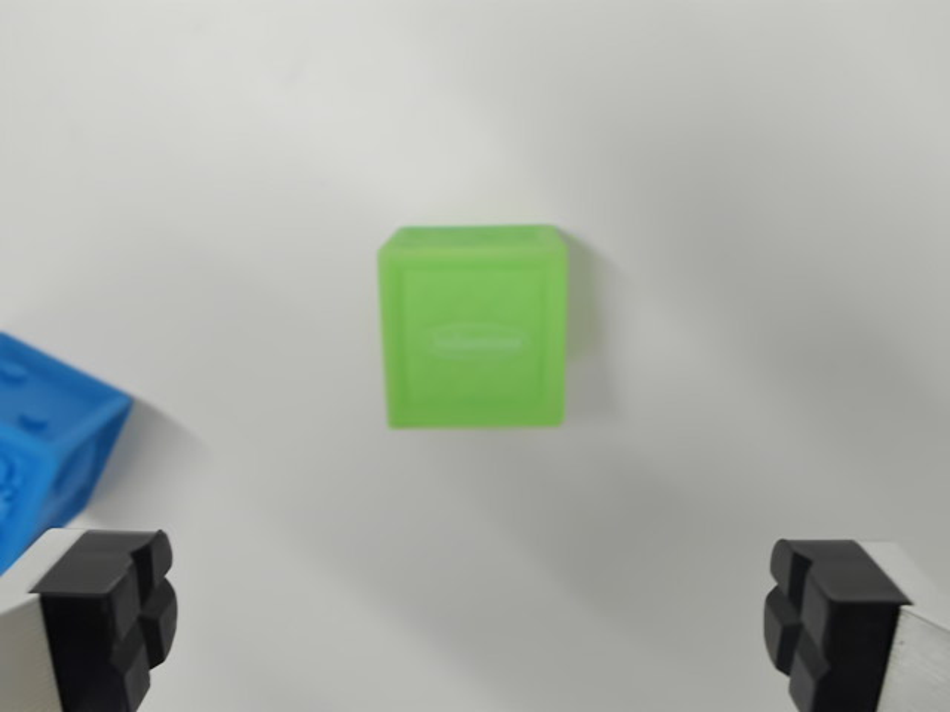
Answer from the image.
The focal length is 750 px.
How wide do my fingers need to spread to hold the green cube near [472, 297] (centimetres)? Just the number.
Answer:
5.3
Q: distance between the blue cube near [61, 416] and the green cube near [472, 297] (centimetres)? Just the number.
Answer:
14.5
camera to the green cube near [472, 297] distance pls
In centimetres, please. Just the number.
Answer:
21.7
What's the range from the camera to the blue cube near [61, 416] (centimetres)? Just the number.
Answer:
25.0
